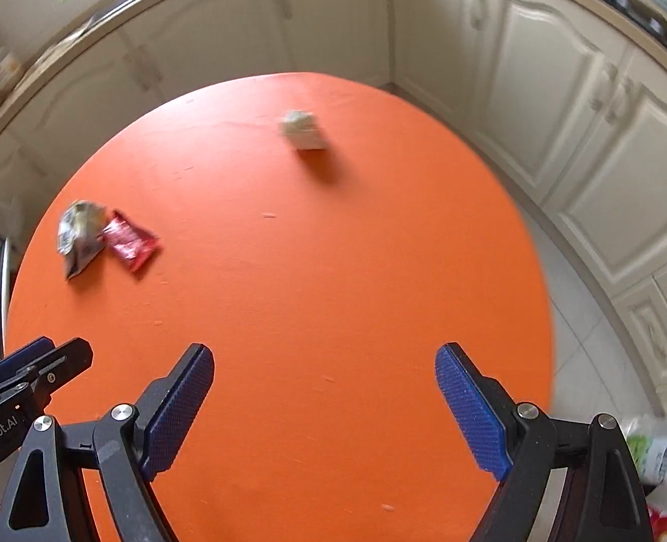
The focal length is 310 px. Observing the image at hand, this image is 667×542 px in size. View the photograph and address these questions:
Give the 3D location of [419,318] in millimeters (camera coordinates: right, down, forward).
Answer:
(53, 29, 185)

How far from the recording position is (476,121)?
3.017ft

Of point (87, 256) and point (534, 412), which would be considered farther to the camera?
point (87, 256)

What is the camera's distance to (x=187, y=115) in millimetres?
294

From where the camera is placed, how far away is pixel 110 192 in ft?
0.870

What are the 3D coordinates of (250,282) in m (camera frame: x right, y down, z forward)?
(-0.056, 0.008, 0.207)

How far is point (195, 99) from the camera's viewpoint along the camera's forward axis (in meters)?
0.303

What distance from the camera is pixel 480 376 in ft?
0.291

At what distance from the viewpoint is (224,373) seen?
0.607 ft

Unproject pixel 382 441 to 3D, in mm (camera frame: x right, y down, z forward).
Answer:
(28, 98, 160)

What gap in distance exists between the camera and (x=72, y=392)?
0.614 ft

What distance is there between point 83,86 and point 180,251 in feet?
2.696

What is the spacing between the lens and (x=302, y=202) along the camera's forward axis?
22.6cm

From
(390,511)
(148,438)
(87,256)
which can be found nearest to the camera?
(148,438)

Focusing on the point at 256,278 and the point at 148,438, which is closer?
the point at 148,438

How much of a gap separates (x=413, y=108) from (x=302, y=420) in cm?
26.8

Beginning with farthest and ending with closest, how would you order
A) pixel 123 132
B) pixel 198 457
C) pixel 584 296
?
pixel 584 296
pixel 123 132
pixel 198 457

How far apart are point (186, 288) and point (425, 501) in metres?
0.214

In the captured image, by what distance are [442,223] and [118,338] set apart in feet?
0.854

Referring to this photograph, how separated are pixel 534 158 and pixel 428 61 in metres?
0.512

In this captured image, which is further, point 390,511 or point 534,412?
point 390,511

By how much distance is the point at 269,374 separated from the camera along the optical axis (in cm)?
18.2

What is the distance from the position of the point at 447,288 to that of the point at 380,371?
66 millimetres
